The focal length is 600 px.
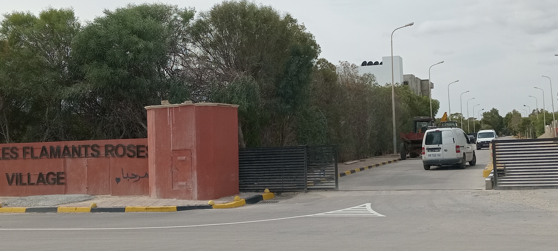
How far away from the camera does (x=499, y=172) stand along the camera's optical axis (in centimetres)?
1785

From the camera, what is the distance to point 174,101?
77.5 ft

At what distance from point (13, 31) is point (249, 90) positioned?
34.3ft

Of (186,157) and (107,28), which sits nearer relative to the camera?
(186,157)

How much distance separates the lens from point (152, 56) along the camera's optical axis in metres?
22.7

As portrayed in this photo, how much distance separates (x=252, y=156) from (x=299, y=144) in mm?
11349

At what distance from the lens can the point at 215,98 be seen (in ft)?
76.1

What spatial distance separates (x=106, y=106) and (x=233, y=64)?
5.50 metres

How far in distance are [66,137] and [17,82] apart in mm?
3295

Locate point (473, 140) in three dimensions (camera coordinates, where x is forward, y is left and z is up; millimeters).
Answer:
(69970, -22985, -1750)

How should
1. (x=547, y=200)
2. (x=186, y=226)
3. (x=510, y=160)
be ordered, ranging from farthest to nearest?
(x=510, y=160) → (x=547, y=200) → (x=186, y=226)

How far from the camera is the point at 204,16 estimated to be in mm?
24666

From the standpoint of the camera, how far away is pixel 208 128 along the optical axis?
57.9 ft

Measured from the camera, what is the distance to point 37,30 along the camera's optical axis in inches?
941

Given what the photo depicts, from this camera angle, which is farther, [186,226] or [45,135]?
[45,135]

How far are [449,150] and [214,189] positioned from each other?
41.6 ft

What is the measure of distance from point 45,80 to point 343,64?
2258 cm

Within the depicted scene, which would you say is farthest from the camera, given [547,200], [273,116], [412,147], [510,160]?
[412,147]

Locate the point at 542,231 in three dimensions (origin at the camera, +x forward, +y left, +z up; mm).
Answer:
(10288, -4571, -1832)

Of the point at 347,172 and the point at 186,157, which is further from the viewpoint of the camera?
the point at 347,172

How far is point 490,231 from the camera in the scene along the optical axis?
10.4 m

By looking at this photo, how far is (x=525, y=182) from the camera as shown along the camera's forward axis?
17.7m

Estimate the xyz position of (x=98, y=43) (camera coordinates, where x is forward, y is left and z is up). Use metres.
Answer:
(22.38, 6.75, 3.08)
